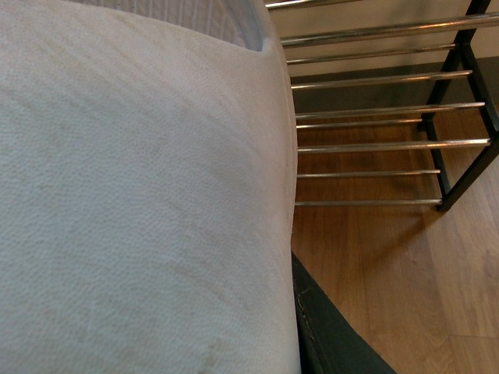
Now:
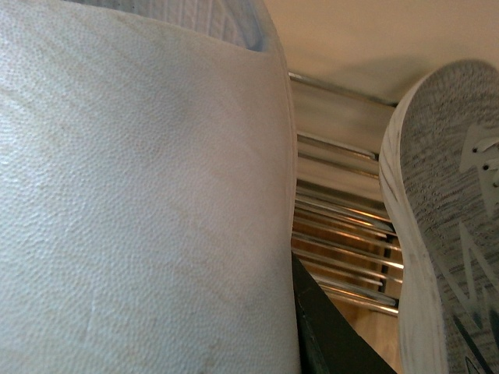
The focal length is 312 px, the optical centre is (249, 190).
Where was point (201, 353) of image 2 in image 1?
moved
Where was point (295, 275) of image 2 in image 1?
on the gripper
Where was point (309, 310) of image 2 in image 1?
on the gripper
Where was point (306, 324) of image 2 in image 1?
on the gripper
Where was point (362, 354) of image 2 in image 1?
on the gripper
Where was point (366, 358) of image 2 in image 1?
on the gripper
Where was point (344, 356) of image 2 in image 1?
on the gripper
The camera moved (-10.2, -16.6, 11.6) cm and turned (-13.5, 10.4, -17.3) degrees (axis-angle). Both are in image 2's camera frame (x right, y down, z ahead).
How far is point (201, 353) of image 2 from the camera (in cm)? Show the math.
Same point in image 1: it moved, so can't triangulate
Estimated depth: about 5.7 cm
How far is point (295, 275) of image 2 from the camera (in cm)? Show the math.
Same point in image 1: it moves with the camera, so can't triangulate
Estimated depth: about 7.9 cm
